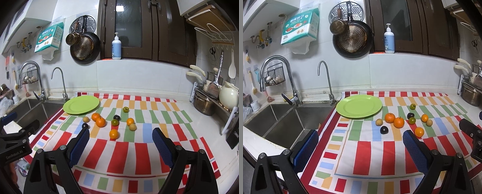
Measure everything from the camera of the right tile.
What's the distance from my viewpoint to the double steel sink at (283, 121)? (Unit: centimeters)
48.0
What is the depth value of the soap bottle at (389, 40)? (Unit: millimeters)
503
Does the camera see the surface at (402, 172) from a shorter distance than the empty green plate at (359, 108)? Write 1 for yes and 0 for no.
1
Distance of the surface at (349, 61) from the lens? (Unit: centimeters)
57.1
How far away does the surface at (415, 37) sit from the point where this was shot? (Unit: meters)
0.525
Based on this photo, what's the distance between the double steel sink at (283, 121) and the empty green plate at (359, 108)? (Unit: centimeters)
47.7
